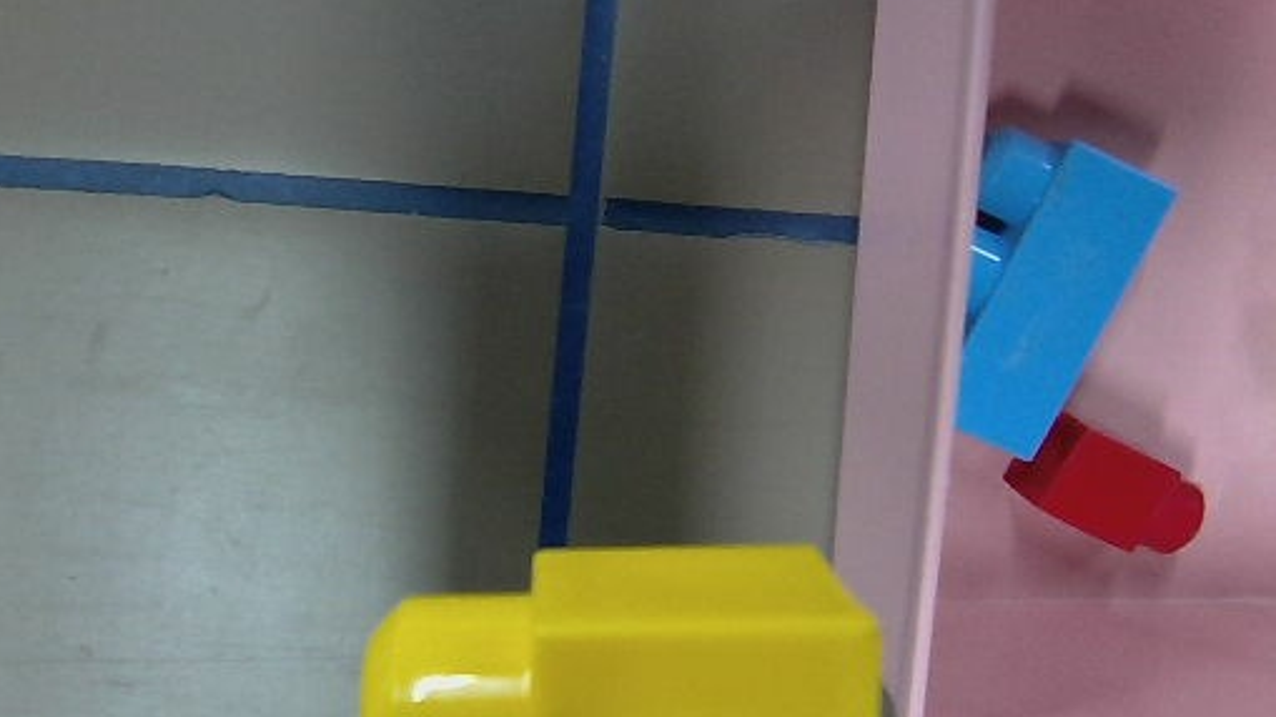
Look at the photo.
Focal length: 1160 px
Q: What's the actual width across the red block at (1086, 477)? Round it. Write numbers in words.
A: three centimetres
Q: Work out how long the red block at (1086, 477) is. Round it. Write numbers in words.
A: six centimetres
